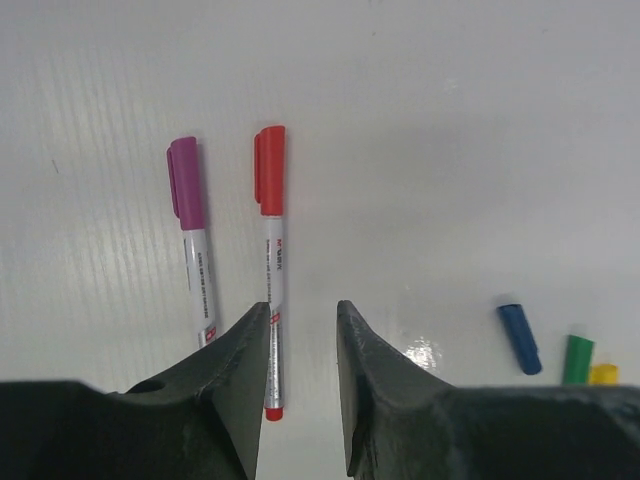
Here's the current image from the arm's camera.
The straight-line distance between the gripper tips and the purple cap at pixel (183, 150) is 9.0 centimeters.
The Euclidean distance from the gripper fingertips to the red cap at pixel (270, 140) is 8.1 centimeters.
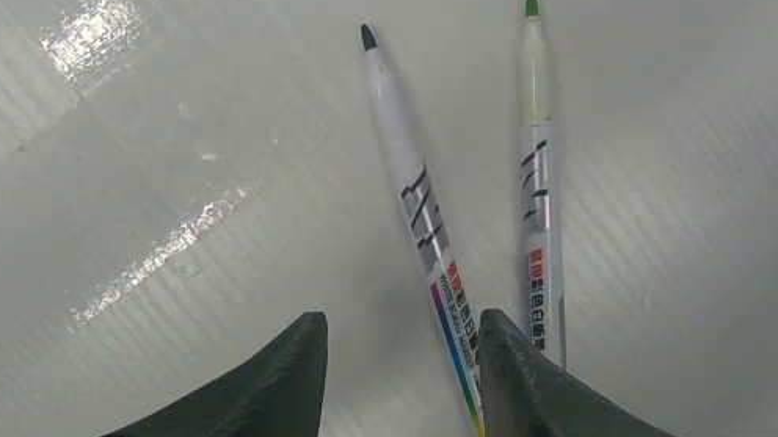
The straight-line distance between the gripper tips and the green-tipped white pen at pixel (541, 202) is 5.2 centimeters.
